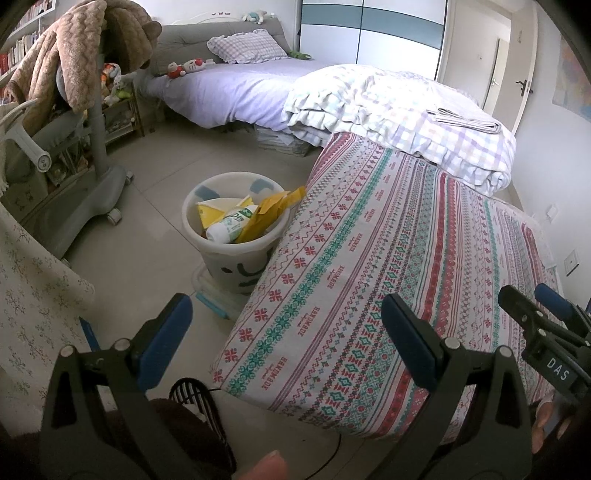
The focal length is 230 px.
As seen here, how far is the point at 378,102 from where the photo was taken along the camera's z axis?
0.509 m

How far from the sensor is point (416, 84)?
531 millimetres

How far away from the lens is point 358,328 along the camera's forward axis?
23.4cm

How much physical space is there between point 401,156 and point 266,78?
1.968ft

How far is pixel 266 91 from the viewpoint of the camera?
0.730 meters

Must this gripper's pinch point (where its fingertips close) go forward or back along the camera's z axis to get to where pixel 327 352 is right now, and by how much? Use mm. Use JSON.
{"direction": "forward", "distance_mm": 83}

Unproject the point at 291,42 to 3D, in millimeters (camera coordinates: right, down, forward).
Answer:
(53, -2308, 2049)

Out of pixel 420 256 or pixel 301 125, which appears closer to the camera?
pixel 420 256

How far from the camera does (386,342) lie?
8.70 inches

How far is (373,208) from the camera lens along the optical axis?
375 mm

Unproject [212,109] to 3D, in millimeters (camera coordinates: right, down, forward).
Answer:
(-356, -590, 939)

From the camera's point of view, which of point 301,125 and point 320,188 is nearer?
point 320,188

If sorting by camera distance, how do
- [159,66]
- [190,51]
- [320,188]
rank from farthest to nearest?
[190,51]
[159,66]
[320,188]

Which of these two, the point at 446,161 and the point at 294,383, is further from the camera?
the point at 446,161

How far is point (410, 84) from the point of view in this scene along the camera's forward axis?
522 millimetres

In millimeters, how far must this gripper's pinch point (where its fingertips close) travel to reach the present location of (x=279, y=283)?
138

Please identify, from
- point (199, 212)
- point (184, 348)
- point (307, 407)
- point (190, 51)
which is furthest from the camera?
point (190, 51)

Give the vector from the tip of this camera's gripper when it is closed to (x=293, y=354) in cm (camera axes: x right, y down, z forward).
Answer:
(0.7, 9.1, 8.1)

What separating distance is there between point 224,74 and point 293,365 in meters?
1.157

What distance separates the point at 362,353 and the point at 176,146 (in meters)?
1.340

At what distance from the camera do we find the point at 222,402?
15.28 inches

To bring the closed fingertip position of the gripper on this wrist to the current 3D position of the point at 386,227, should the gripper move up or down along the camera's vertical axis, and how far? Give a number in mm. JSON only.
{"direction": "up", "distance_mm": 43}

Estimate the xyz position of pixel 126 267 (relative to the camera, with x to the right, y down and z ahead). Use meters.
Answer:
(-0.523, 0.115, 0.606)

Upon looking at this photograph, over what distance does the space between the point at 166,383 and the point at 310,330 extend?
435 millimetres

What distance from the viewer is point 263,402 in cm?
17.7

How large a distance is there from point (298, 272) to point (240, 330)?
0.100 meters

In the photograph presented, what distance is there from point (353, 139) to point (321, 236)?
1.161 feet
